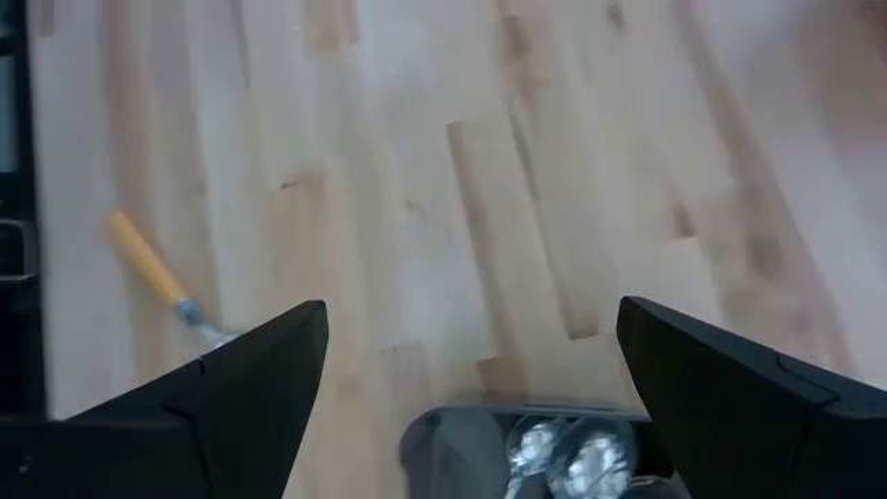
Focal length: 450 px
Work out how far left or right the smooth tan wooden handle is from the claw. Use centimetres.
left: 23.3
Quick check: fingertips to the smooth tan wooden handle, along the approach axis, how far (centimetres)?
20.5
